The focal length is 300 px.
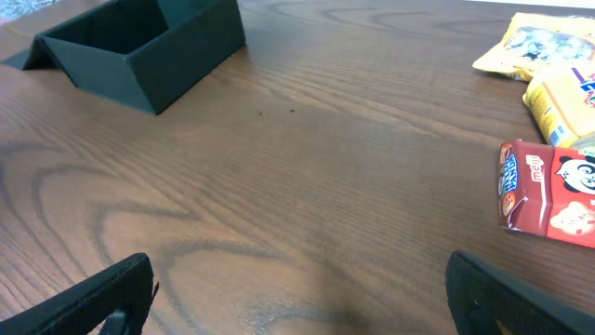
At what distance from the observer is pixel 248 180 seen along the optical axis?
29.2cm

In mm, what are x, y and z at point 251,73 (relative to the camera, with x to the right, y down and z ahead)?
(-61, -130, 422)

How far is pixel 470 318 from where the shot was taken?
8.3cm

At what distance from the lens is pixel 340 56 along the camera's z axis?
42.3cm

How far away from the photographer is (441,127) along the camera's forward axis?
310mm

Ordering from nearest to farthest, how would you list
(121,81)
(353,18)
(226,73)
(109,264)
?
(109,264) → (121,81) → (226,73) → (353,18)

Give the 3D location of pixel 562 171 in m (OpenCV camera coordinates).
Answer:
(0.183, 0.004, 0.204)

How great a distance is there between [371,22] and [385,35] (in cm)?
5.0

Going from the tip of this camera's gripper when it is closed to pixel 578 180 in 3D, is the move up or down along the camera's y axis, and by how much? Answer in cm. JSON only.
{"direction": "up", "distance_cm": 2.5}

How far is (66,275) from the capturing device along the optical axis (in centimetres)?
24.7

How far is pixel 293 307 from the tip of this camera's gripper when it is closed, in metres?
0.13

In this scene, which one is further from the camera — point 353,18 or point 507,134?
point 353,18

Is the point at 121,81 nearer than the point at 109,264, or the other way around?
the point at 109,264

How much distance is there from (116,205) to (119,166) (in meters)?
0.06

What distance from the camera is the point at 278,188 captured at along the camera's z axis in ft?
0.92

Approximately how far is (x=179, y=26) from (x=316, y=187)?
0.861 feet

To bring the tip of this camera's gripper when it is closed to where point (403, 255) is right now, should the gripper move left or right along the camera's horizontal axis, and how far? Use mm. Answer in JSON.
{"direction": "right", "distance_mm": 82}

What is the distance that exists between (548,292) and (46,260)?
0.39 metres

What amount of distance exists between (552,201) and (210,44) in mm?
409

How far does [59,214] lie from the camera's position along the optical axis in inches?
11.48

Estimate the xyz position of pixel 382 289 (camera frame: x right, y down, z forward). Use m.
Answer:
(0.062, 0.087, 0.212)

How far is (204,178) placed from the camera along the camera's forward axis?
11.82 inches

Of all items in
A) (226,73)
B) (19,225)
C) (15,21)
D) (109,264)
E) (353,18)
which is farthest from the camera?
(15,21)

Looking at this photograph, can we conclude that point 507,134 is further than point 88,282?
Yes

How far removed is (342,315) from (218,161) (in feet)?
0.62

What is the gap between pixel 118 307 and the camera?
0.08m

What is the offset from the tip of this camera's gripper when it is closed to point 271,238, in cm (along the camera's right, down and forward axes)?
(-1.9, 2.5, 15.3)
